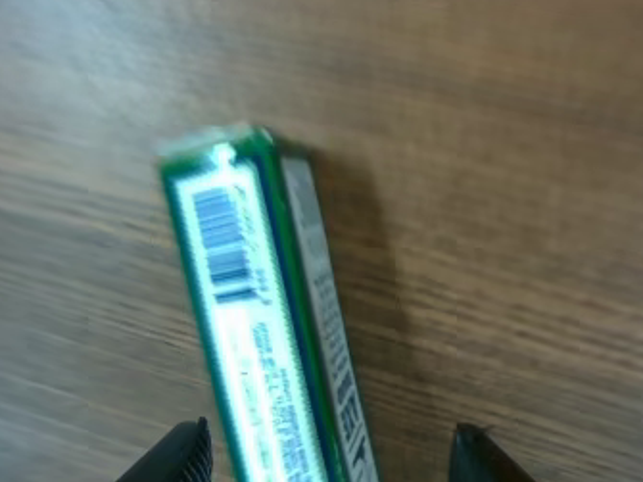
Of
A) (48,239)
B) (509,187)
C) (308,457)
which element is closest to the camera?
(308,457)

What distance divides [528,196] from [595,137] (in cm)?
2.0

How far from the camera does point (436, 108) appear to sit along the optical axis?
0.484ft

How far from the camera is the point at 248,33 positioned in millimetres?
154

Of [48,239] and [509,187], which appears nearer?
[509,187]

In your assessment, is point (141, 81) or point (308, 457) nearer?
point (308, 457)

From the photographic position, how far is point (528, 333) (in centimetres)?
14.9

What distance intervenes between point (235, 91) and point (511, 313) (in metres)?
0.087

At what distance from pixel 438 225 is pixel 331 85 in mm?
43

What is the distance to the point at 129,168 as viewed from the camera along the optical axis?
163 mm

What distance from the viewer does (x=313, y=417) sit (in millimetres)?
125

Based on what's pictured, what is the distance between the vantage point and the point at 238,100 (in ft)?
0.512

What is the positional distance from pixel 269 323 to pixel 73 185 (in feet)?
0.252

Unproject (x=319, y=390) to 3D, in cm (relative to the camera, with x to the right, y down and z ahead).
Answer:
(0.0, 3.0, 12.6)

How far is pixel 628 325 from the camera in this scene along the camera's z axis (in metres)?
0.145

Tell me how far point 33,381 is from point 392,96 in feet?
0.409

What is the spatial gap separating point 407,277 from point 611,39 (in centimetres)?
7.2

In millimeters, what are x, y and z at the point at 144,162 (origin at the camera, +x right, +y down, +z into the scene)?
(-46, -21, 162)

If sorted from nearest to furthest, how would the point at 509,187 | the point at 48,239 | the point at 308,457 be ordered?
1. the point at 308,457
2. the point at 509,187
3. the point at 48,239

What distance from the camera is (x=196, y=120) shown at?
159mm

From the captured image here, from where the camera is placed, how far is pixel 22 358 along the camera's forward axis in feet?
0.573

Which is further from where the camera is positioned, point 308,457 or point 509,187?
point 509,187

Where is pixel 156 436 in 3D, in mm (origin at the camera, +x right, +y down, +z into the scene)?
(-44, 53, 170)
